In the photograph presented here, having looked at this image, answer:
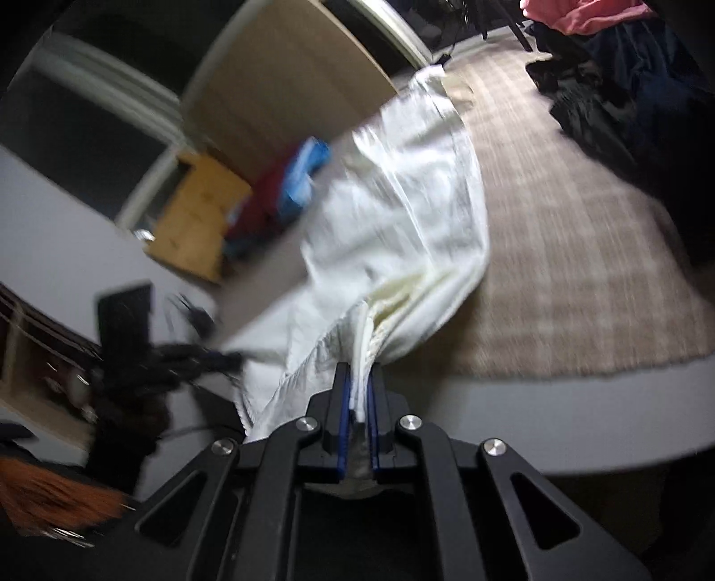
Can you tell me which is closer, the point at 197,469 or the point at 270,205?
the point at 197,469

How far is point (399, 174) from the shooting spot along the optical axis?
31.9 cm

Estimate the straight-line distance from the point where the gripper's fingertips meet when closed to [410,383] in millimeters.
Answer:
100

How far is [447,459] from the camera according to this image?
6.4 cm

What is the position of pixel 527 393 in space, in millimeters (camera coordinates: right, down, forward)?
(114, 62, 150)

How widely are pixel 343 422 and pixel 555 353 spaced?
0.151 metres

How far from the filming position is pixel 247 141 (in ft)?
2.056

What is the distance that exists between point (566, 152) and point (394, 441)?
0.292 metres

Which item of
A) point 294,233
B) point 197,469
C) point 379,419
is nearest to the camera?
point 197,469

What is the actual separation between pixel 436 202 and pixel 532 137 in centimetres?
14.0

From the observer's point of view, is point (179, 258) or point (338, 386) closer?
point (338, 386)

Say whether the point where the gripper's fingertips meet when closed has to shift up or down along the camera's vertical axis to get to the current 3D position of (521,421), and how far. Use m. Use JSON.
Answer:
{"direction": "down", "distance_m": 0.044}

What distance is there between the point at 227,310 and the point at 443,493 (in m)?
0.613

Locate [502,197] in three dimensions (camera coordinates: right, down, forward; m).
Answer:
(0.138, -0.096, 0.219)

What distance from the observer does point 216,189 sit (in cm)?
72.4

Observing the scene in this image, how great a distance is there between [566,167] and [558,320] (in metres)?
0.151

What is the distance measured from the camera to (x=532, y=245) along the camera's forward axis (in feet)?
0.608

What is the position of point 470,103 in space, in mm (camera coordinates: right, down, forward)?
(170, -293, 307)

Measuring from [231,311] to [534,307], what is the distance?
558mm

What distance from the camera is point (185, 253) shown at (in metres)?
0.693

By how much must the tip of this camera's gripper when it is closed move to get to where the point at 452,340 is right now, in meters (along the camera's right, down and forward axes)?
(0.074, -0.005, 0.077)

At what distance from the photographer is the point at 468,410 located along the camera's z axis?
173mm

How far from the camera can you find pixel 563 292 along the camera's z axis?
0.513 ft

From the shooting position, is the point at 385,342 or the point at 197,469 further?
the point at 385,342

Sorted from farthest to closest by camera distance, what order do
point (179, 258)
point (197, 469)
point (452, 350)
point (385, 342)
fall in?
point (179, 258) → point (452, 350) → point (385, 342) → point (197, 469)

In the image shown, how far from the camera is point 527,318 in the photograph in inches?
6.67

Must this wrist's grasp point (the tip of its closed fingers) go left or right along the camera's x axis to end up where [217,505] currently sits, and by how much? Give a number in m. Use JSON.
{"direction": "left", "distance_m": 0.035}
